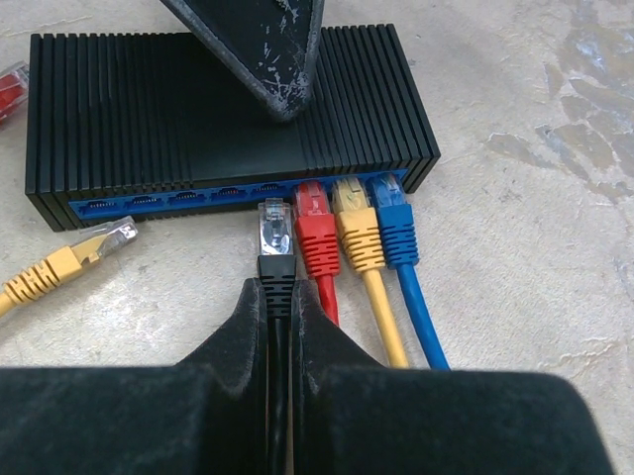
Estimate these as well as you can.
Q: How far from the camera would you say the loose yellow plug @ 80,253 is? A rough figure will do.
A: 5 in
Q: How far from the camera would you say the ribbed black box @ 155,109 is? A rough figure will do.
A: 6 in
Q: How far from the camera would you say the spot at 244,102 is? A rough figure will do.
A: 6 in
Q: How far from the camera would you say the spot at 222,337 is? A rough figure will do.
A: 4 in
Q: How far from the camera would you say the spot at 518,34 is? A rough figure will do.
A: 9 in
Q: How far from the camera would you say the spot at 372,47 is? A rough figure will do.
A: 7 in
